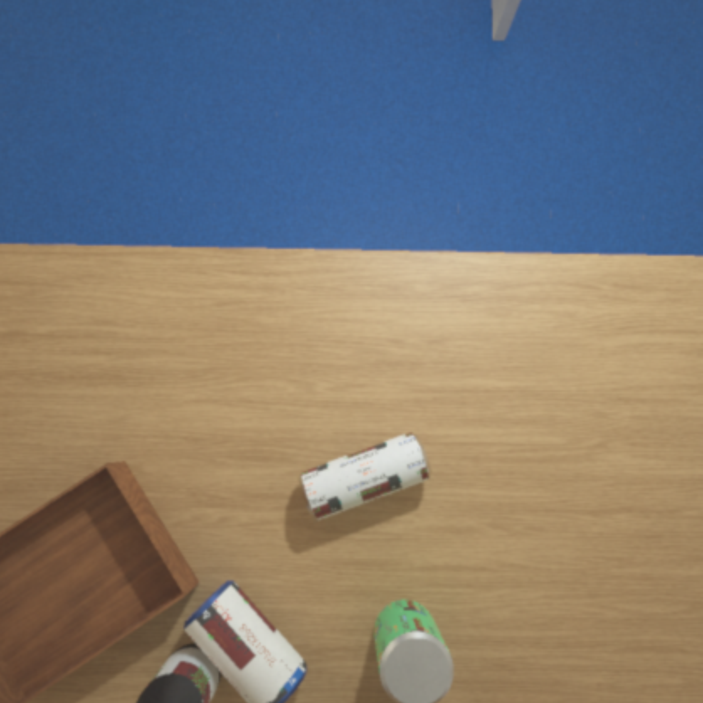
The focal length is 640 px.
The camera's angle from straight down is 8°.
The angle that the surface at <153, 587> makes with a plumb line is 90°.
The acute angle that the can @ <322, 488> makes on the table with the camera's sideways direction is 20°.
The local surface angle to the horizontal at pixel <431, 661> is 0°.
